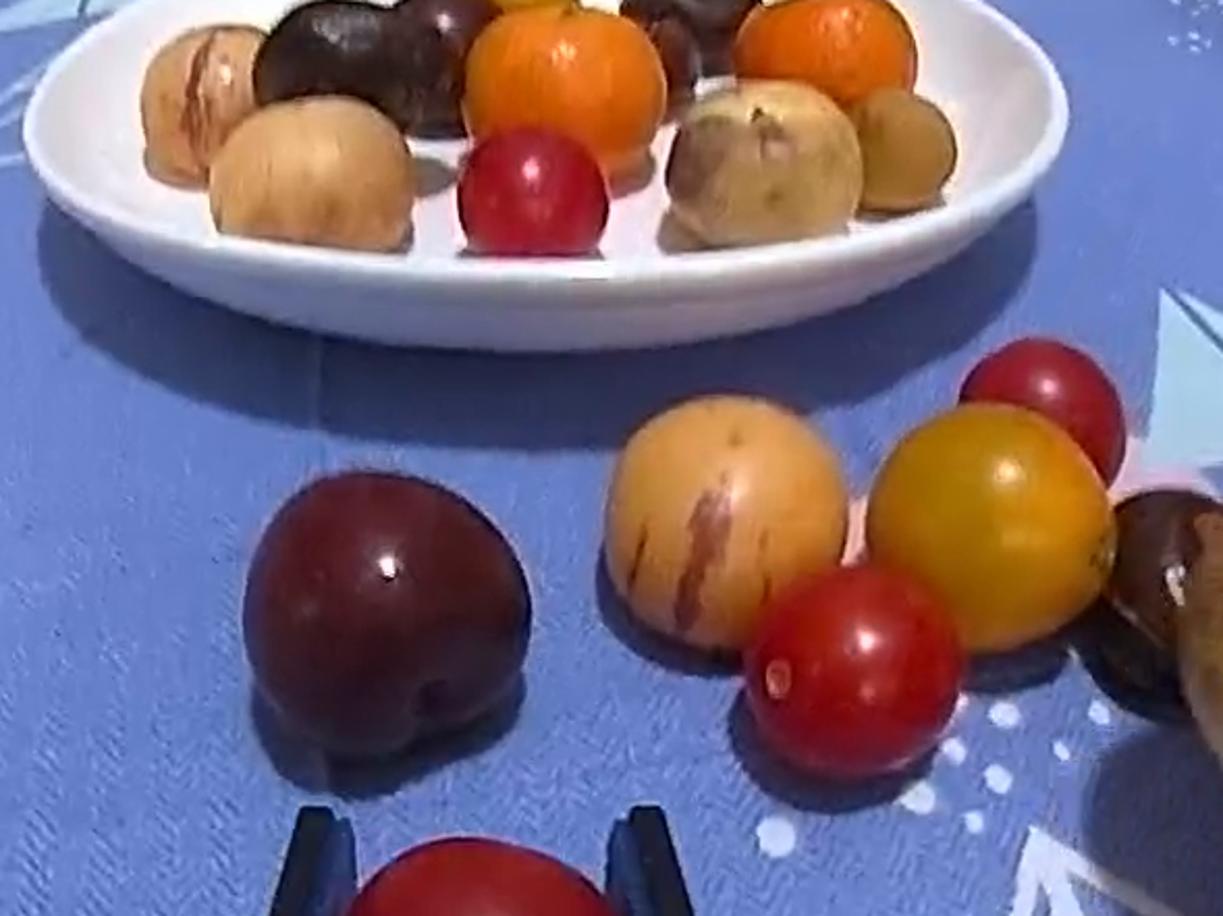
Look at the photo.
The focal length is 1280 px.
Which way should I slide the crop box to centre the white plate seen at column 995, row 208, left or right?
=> right
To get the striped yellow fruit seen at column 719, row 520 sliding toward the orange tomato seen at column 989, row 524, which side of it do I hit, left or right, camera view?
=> left
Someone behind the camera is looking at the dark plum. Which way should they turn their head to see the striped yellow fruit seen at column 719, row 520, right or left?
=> right
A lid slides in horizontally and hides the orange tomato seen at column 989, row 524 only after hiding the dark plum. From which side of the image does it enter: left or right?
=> left
